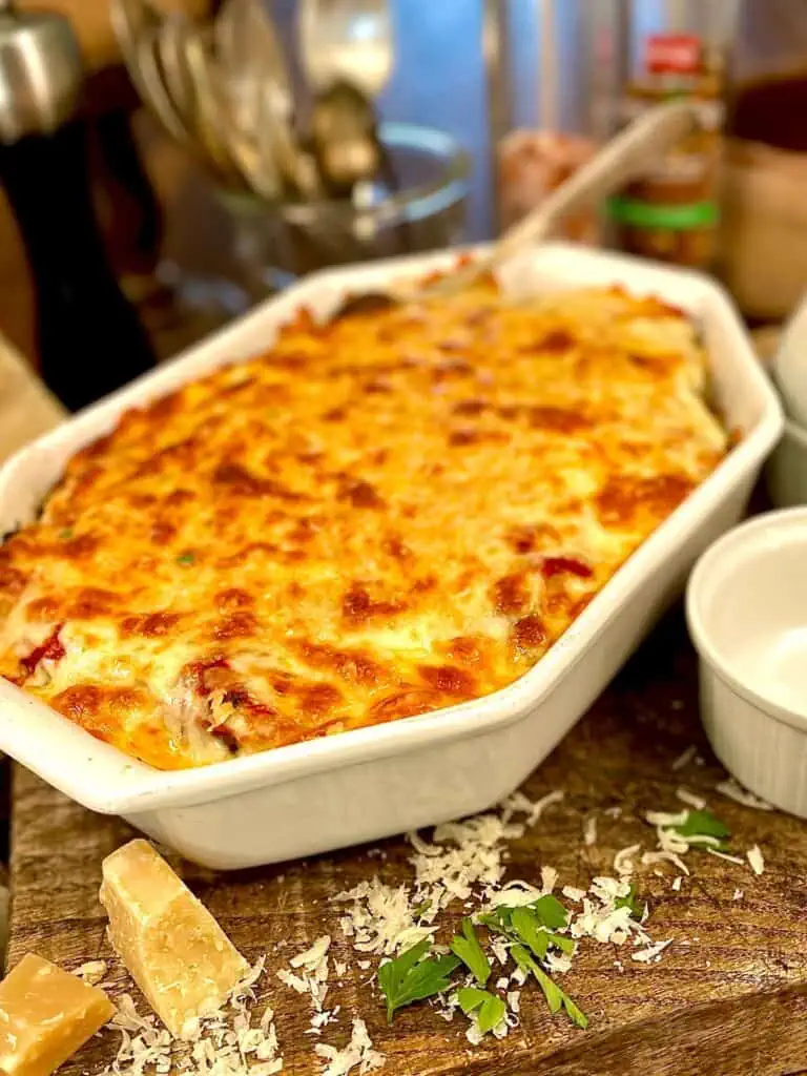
What is the direct line distance between the kitchen utensil seen at x=565, y=195 and the fresh parsley leaf seen at x=414, y=977? In inches, please. Number only.

17.1

For a two-finger grasp, how wide is the block of parmesan cheese seen at x=167, y=937? In inches, please. Number only.

1.4

